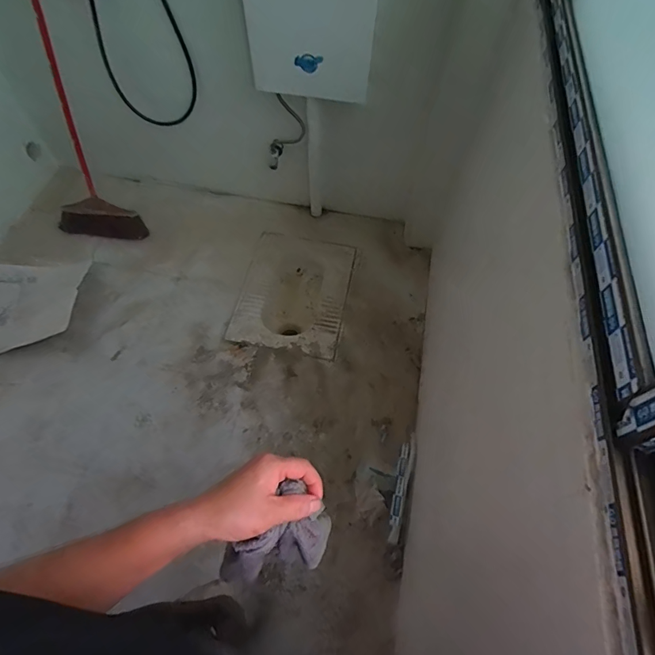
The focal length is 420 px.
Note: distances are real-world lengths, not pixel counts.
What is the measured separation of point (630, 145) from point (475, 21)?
0.71 meters

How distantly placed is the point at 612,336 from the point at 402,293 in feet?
4.01

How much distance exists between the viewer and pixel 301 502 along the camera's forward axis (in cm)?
39.3

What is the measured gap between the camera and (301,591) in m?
1.13

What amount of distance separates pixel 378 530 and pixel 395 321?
721 mm

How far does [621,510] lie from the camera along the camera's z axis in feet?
1.19

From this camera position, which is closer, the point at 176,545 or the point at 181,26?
the point at 176,545

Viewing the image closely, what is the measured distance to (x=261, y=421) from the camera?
4.489ft

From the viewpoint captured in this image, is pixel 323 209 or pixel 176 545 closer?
pixel 176 545

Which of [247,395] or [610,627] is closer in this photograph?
[610,627]

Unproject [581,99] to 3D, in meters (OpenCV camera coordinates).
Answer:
(0.380, -0.342, 0.623)

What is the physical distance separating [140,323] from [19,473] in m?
0.60

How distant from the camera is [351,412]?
1.39 m

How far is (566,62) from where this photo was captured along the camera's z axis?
2.315 ft

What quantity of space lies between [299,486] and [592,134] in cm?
59.7

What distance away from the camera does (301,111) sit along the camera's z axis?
144.9 cm

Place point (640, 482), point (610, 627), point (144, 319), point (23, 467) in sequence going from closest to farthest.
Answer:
point (610, 627), point (640, 482), point (23, 467), point (144, 319)

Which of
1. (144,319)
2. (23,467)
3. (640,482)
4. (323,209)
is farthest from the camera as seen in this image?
(323,209)

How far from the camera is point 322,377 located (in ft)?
4.72

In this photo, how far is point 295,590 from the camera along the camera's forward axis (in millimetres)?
1135

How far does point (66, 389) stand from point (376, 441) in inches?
41.14

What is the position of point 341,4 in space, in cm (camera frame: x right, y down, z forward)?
(4.2, -100.8, 129.5)

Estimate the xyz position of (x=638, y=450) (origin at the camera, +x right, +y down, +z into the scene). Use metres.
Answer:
(0.286, 0.113, 0.382)
